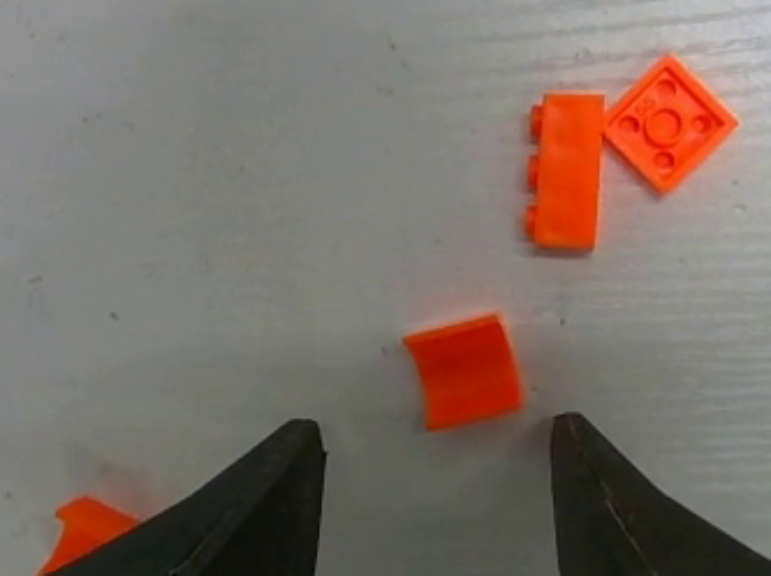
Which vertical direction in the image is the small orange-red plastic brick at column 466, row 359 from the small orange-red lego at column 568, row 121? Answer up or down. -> down
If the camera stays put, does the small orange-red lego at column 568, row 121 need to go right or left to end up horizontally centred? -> left
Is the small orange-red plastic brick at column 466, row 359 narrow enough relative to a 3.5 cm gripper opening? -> Yes.
